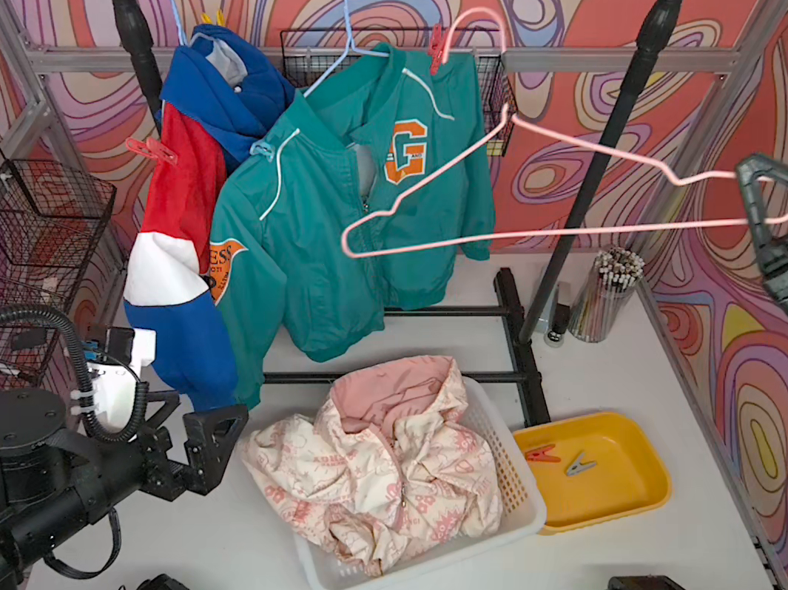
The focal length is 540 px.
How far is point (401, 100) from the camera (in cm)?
67.1
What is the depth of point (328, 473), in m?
0.77
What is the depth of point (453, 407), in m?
0.84
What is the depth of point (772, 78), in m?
0.86
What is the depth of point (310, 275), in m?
0.77
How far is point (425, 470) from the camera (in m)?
0.80
